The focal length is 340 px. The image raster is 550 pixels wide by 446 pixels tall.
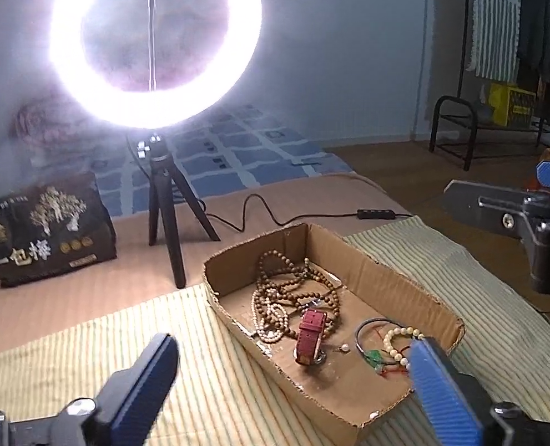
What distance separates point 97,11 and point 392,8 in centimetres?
197.7

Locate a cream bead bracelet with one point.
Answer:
(395,344)

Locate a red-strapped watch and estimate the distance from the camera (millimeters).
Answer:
[311, 336], 308 millimeters

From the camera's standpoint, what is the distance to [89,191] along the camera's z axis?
469mm

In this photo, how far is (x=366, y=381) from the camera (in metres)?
0.31

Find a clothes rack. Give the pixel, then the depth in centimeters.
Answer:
[523,42], 157.7 centimeters

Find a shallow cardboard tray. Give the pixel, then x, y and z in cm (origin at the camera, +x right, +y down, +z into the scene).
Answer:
(407, 286), at (14.8, 7.0, 36.1)

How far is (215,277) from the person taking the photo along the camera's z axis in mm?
412

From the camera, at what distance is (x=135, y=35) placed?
347 mm

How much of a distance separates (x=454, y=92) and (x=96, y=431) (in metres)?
2.65

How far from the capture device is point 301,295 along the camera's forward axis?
406 millimetres

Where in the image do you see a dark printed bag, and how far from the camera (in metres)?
[46,236], 0.457 metres

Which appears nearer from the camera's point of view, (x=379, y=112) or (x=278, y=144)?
(x=278, y=144)

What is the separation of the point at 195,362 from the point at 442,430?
0.32 m

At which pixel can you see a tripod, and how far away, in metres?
(163, 198), 0.450 metres

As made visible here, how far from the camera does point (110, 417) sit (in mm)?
69

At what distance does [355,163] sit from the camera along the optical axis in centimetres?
183.2

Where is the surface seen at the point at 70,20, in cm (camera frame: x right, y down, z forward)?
(-25.3, -25.4, 31.1)

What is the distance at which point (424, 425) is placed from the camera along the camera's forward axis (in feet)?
0.86

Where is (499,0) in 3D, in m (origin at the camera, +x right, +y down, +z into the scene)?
(1.312, -1.386, 1.400)

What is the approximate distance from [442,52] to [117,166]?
2.14 meters

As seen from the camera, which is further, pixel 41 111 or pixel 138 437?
pixel 41 111

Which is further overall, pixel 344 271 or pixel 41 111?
pixel 41 111
